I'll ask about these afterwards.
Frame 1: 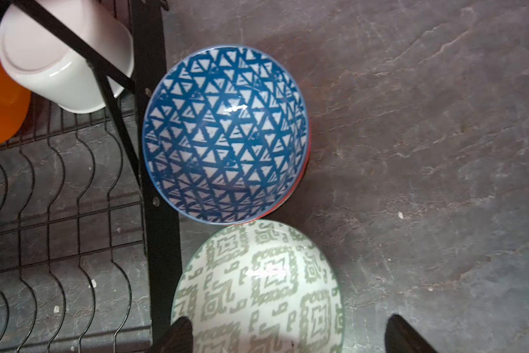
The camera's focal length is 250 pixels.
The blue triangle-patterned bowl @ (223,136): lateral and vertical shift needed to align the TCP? 5.2cm left, 3.0cm up.
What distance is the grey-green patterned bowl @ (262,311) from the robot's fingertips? 12.2cm.
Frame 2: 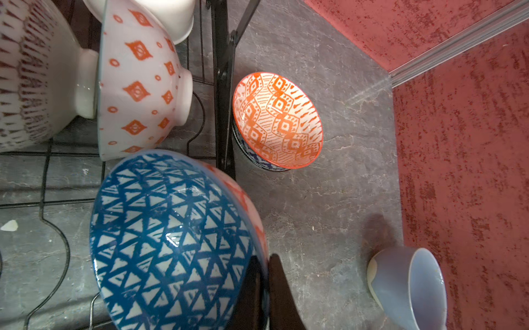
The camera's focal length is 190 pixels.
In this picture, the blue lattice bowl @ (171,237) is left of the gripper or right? Left.
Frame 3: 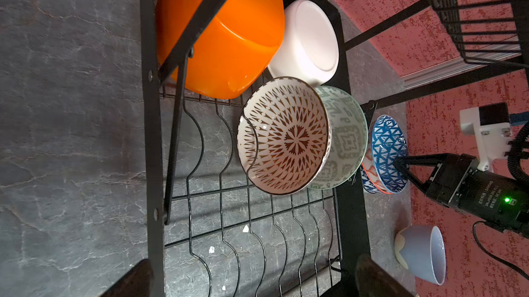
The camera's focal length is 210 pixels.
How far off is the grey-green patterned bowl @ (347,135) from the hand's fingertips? 22.1cm.
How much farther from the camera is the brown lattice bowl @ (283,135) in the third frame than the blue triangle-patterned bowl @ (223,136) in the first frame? 4.3cm.
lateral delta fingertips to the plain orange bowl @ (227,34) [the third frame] 1.7cm left.
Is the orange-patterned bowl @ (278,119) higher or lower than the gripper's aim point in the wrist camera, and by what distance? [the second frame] 1.7cm up.
